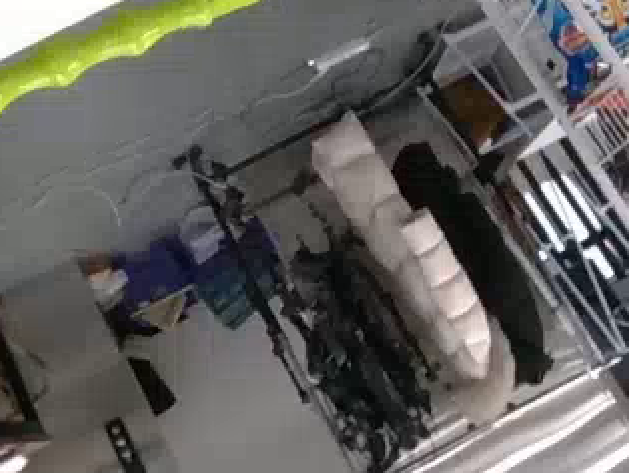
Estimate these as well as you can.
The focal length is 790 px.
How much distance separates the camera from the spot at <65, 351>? About 366.2cm.
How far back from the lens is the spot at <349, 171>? Its depth is about 322.6cm.
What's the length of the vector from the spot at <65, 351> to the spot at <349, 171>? Roughly 161.6cm.
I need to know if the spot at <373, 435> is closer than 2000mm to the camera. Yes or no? no
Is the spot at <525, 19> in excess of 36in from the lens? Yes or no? yes
